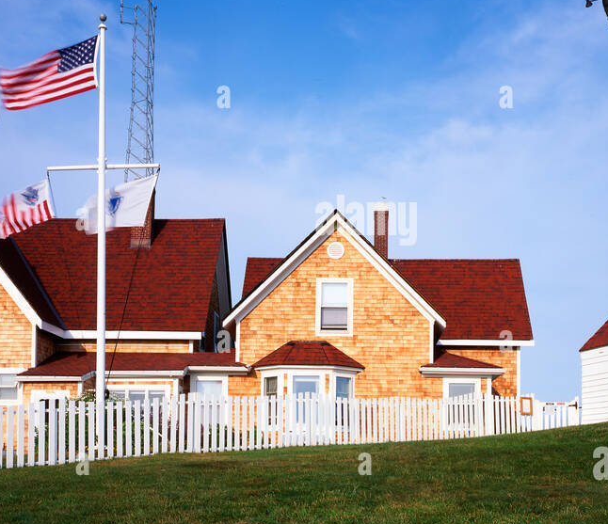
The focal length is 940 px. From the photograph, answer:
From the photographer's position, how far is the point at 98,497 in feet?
43.0

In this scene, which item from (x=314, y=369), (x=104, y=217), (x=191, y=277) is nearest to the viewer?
(x=104, y=217)

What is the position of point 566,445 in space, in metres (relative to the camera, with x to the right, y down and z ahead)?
(4.88, 3.42, 17.27)

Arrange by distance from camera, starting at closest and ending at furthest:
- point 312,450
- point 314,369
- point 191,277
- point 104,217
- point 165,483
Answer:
1. point 165,483
2. point 312,450
3. point 104,217
4. point 314,369
5. point 191,277

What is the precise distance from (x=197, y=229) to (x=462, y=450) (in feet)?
66.1

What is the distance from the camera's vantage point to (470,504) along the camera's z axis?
1172 centimetres

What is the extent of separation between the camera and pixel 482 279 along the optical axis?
3430 centimetres

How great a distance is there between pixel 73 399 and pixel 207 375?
4816 mm

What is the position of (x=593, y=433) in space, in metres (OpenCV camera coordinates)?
(5.89, 3.49, 18.83)

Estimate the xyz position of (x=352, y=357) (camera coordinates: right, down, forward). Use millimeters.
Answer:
(1557, 3068, 30017)

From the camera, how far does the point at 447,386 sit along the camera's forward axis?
98.0ft

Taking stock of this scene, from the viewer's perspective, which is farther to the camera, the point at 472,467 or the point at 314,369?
the point at 314,369

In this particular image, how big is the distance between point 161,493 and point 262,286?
55.5ft

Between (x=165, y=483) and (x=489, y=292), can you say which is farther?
(x=489, y=292)

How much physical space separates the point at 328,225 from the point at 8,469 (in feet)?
47.1

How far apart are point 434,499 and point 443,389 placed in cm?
1796

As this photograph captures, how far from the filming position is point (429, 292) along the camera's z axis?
111 feet

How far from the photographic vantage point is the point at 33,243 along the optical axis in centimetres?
3402

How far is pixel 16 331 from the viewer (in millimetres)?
29340

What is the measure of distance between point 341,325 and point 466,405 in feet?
20.3

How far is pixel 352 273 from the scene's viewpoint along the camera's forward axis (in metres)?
30.4

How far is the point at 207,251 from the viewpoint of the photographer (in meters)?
34.7

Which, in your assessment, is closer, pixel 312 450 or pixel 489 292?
pixel 312 450
